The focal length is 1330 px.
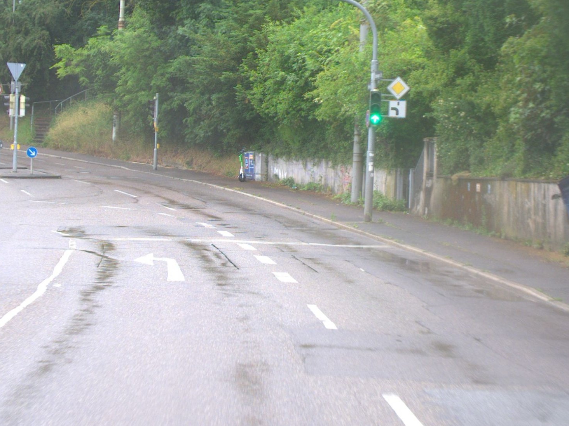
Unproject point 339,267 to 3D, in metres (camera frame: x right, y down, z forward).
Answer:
(0.94, 0.93, 22.97)

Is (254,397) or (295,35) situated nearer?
(254,397)

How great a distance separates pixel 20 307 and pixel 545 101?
13.7 metres

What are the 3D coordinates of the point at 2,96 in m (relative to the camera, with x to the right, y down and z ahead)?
(-15.84, -6.49, 74.27)

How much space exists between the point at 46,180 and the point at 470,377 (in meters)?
41.3

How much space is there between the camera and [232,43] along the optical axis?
48496 millimetres

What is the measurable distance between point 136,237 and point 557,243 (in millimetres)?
8996

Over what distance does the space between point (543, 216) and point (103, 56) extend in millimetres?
40892

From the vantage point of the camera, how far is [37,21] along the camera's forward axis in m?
73.7

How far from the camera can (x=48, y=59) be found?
74255 mm

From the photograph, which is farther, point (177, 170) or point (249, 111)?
point (177, 170)

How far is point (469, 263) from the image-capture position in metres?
23.8

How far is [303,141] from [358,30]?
5957 millimetres

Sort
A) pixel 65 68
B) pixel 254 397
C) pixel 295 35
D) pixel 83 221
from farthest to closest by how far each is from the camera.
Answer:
pixel 65 68 → pixel 295 35 → pixel 83 221 → pixel 254 397

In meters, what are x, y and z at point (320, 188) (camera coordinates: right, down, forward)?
(1.24, -0.85, 46.09)

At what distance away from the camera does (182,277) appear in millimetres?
19816

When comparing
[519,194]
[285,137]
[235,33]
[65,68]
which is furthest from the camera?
[65,68]

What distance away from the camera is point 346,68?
4261 cm

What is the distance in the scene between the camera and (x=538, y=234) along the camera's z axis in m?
26.6

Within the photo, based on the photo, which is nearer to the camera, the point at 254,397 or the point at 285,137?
the point at 254,397

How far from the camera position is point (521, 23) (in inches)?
1021

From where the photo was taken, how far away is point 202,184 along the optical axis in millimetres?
51518

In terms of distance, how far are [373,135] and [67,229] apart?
11.8 meters
